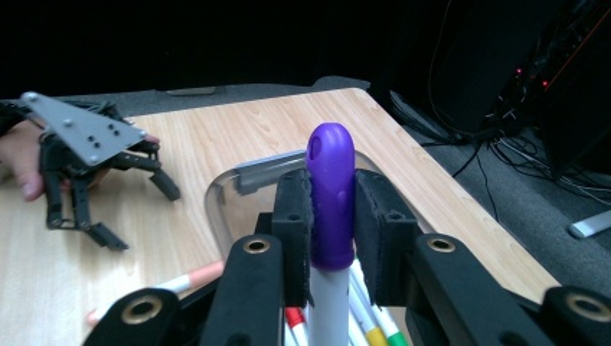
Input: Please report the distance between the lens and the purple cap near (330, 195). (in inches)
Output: about 4 inches
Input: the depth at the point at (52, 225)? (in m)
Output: about 0.29 meters
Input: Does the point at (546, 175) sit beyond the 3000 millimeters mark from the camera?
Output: no
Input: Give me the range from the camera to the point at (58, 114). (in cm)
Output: about 26 centimeters
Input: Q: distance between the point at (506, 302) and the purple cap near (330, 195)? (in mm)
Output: about 59 millimeters
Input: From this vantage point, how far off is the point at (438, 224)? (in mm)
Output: about 438 millimeters
